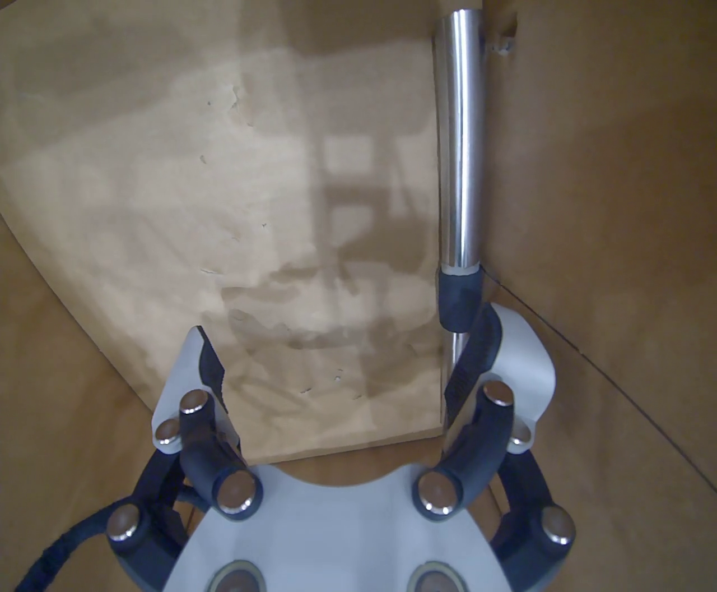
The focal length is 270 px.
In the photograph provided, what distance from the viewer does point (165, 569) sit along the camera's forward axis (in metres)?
0.06

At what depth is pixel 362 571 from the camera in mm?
52

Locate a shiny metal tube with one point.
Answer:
(457, 167)
